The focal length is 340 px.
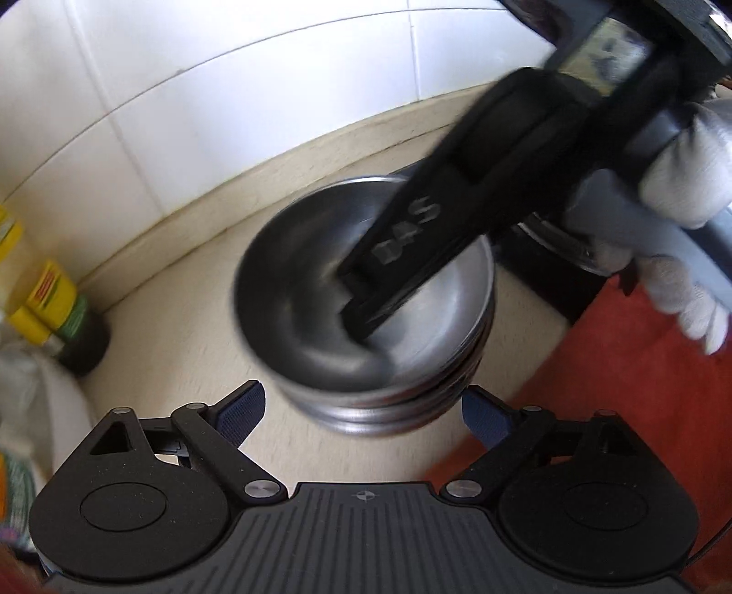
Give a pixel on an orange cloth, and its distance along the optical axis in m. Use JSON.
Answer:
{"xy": [617, 379], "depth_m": 0.172}

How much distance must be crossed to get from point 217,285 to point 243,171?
124 millimetres

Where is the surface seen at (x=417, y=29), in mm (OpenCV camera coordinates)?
(61, -329, 298)

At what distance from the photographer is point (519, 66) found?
41.3cm

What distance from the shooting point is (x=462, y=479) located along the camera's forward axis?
0.208 ft

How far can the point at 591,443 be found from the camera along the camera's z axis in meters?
0.07

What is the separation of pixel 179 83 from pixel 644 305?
1.362 ft

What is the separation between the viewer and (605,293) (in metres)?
0.20

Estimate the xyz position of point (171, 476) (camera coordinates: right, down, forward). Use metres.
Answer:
(-0.041, 0.036, 0.058)

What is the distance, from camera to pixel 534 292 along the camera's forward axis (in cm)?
22.9

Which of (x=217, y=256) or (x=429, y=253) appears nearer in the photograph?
(x=429, y=253)

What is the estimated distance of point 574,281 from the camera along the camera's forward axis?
0.22 metres

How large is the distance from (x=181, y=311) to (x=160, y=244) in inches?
3.20

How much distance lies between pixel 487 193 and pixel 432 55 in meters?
0.39

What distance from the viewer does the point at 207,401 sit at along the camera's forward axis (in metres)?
0.21

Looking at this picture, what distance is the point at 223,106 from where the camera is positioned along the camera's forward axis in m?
0.26

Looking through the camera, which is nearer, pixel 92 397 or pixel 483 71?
pixel 92 397

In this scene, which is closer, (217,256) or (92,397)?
(92,397)
